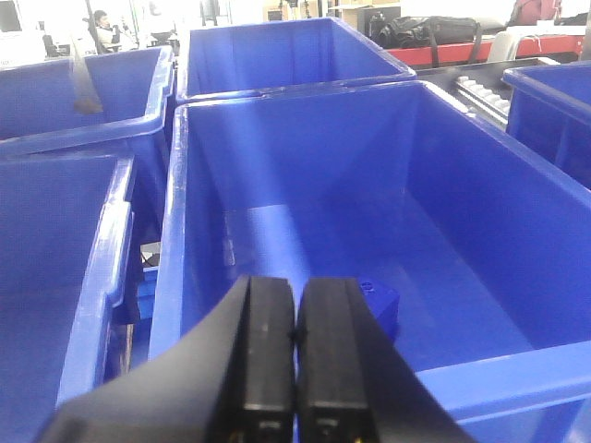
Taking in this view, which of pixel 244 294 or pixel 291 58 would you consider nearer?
pixel 244 294

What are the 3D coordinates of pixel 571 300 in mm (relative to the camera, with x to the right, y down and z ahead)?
(245, 84, 396)

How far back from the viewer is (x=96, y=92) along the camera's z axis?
2.638 ft

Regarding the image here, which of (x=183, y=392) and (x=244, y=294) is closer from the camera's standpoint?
(x=183, y=392)

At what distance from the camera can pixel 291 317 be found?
105 millimetres

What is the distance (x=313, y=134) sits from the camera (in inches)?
25.46

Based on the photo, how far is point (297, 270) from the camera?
56.9 cm

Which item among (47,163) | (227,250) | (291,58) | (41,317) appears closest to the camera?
(47,163)

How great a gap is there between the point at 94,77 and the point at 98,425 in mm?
841

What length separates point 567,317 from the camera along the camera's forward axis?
0.40 m

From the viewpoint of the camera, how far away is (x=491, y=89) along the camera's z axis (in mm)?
1031

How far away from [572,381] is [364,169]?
47.1 cm

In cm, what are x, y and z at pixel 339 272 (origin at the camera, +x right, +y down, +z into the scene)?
(6.6, 8.7, 55.9)

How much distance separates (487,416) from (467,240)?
0.34m

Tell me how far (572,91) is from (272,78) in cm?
61.1

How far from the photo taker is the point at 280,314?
105 mm

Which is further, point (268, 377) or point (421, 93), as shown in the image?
point (421, 93)

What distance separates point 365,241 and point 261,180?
175mm

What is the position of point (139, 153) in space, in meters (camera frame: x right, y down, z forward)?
(-0.165, -0.055, 0.516)

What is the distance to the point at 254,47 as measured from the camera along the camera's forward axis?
3.416 ft

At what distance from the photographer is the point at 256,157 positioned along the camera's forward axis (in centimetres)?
65.0

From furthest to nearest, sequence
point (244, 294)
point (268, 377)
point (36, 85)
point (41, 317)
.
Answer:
point (36, 85) → point (41, 317) → point (244, 294) → point (268, 377)

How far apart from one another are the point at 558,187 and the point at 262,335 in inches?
15.11
